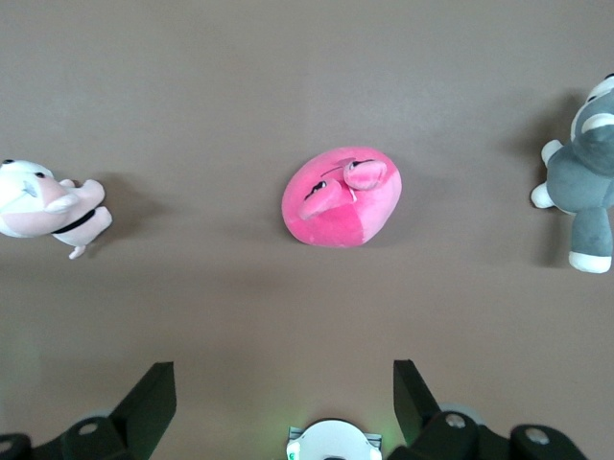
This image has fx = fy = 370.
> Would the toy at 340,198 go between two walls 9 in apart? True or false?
True.
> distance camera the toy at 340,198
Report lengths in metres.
0.487 m.
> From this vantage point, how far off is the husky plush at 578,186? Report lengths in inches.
21.3 in.
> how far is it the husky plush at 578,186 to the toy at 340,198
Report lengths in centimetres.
36.1 cm.
